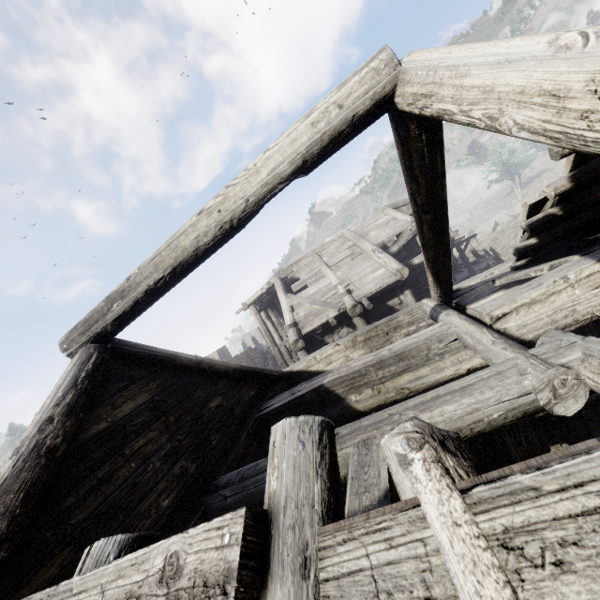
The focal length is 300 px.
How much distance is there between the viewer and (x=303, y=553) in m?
0.88

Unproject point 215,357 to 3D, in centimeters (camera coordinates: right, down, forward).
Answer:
(-2036, 1384, 7200)

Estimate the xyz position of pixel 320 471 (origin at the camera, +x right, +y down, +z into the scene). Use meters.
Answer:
(0.07, 0.62, 1.09)

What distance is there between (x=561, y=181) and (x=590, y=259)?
124cm

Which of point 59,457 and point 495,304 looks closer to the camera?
point 59,457

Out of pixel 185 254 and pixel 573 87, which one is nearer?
pixel 573 87

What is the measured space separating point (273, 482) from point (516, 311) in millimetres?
5024

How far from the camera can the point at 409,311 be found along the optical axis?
7344 millimetres

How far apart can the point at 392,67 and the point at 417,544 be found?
10.2ft

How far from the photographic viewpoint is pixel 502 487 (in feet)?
2.56

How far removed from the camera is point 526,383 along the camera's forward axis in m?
2.81

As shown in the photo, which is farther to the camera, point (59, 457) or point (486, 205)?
point (486, 205)

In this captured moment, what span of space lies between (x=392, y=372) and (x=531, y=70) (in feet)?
14.7

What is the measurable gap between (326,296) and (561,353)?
9.86m

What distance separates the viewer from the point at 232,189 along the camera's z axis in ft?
10.0

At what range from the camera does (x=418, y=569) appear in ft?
2.46

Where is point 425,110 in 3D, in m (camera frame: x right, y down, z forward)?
(0.94, -1.42, 2.24)

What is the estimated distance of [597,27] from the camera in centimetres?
118

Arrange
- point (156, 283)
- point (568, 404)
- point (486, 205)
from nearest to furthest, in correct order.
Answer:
1. point (568, 404)
2. point (156, 283)
3. point (486, 205)

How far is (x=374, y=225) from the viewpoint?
51.1ft

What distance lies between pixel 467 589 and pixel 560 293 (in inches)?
208

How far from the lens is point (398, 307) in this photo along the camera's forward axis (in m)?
11.9

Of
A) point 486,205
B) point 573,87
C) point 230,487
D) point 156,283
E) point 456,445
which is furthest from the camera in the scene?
point 486,205
